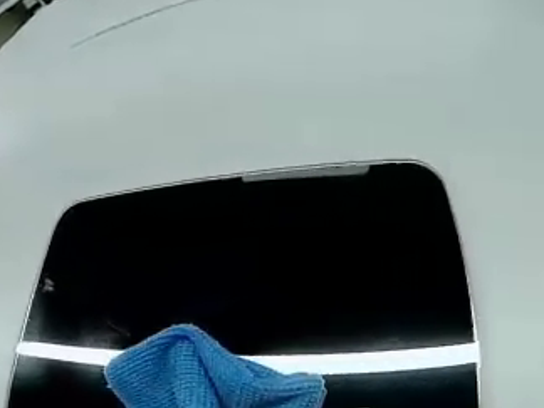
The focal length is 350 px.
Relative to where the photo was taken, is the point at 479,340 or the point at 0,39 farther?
the point at 0,39

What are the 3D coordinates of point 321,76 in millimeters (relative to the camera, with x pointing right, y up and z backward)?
(39, 92, -242)

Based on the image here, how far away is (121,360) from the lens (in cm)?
10.7

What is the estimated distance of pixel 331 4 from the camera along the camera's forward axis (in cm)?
31.9

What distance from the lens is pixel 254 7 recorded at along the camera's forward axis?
1.135 feet

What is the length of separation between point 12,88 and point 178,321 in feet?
1.68

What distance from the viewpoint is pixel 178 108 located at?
0.830 ft

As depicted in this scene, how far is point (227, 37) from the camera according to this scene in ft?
1.02

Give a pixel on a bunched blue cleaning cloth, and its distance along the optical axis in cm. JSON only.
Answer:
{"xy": [210, 380], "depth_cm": 10.2}

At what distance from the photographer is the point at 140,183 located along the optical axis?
0.695 ft

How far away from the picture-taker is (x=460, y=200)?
0.16 metres

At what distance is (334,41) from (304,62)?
0.04 m

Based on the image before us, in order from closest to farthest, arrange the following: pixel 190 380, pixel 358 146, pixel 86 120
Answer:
pixel 190 380 → pixel 358 146 → pixel 86 120

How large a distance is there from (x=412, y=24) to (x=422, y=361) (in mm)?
280

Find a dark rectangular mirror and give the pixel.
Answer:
(252, 261)

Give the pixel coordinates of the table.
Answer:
[502, 41]

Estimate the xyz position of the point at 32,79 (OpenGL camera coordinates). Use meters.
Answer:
(-0.330, 0.201, -0.408)

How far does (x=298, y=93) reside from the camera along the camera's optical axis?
23.4 cm

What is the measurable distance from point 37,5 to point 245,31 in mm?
3980

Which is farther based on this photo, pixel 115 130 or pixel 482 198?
pixel 115 130
